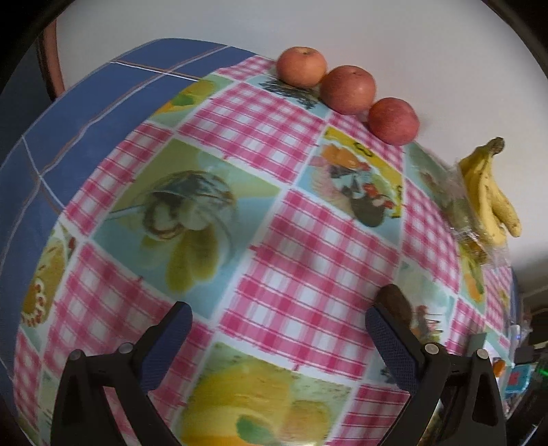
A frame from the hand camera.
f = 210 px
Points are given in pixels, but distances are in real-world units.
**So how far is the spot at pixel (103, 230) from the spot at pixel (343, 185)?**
0.211 m

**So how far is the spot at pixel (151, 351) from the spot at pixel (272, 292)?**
0.091 m

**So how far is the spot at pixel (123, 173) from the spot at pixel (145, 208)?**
0.047 m

